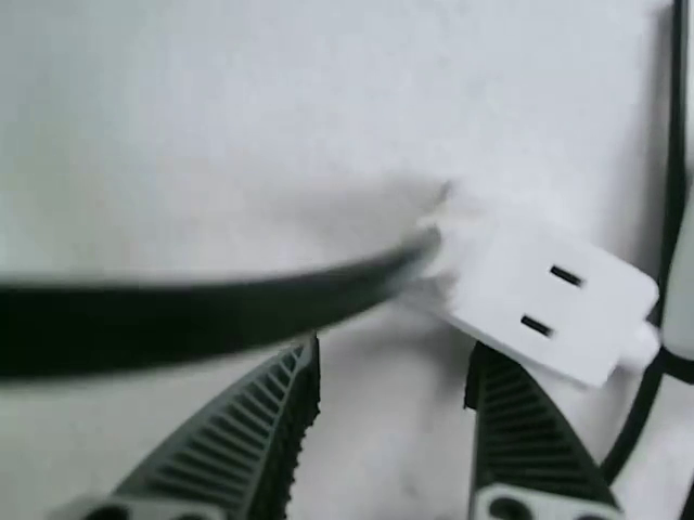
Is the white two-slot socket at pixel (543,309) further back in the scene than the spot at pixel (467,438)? no
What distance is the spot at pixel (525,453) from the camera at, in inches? approximately 3.3 inches
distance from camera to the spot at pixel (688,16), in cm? approximately 10.5 centimetres
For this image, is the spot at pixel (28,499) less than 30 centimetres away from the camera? yes
